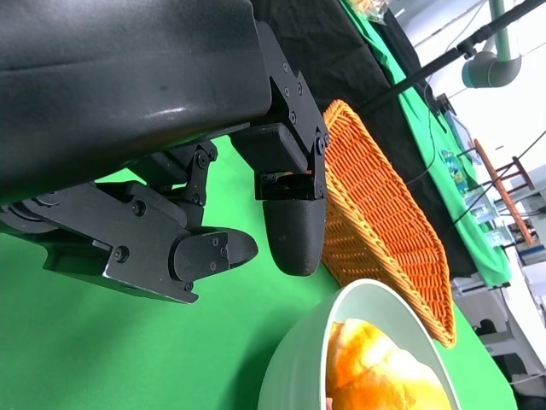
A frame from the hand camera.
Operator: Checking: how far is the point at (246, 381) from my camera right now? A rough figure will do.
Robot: Roughly 0.25 m from the viewpoint.
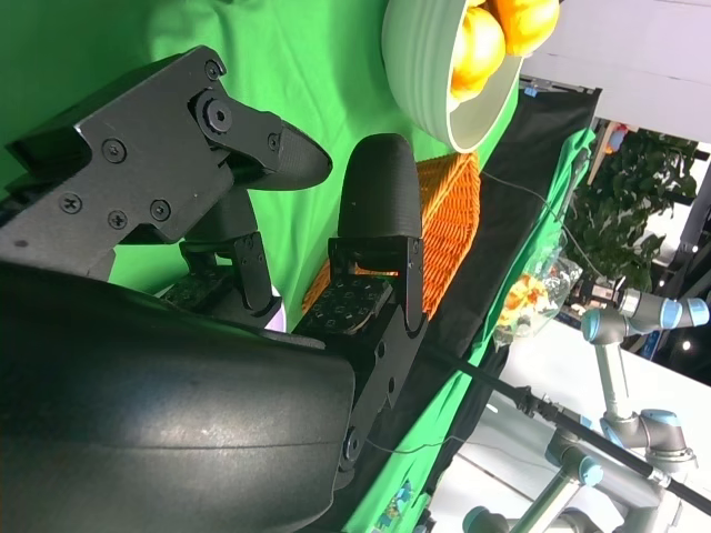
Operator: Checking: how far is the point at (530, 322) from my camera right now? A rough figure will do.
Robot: Roughly 1.00 m from the viewpoint.
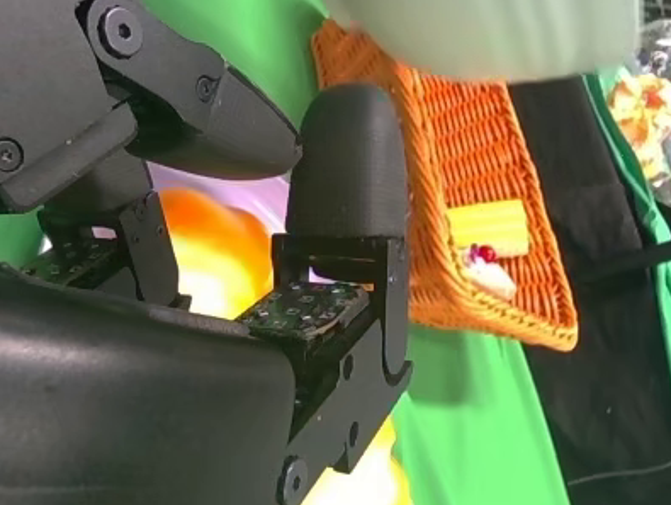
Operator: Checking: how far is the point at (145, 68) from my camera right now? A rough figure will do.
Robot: Roughly 0.11 m from the viewpoint.
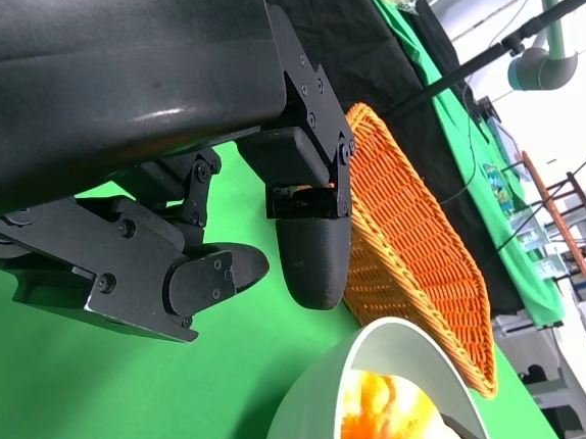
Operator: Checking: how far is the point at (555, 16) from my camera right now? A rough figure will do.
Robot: Roughly 0.64 m from the viewpoint.
